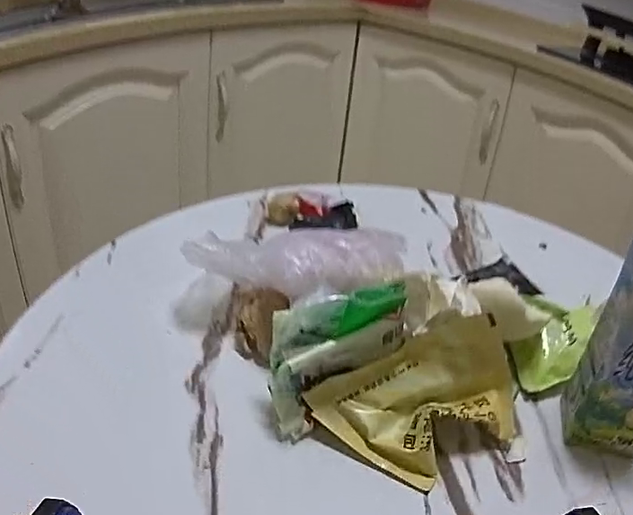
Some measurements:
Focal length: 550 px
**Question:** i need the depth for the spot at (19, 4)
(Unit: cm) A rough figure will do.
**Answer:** Somewhere near 125 cm.

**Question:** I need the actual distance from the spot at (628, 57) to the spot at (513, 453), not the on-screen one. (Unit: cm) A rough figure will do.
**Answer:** Just about 114 cm.

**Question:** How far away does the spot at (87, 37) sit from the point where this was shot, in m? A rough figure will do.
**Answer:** I'd estimate 0.90 m.

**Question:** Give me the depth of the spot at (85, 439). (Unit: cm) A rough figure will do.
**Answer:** The depth is 30 cm.

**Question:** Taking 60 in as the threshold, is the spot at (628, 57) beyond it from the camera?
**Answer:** No.

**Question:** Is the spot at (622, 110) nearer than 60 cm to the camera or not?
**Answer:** No.

